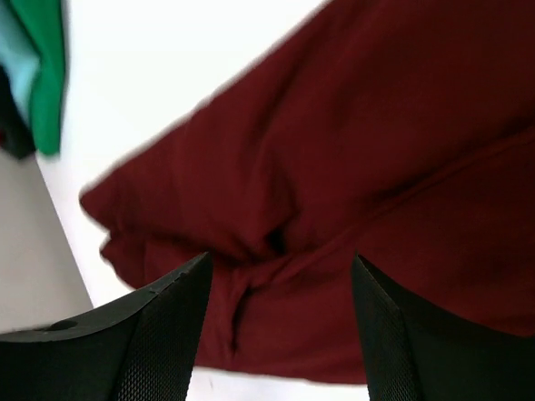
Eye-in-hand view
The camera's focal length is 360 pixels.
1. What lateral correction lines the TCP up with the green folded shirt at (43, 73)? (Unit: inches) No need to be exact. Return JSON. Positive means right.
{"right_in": -10}
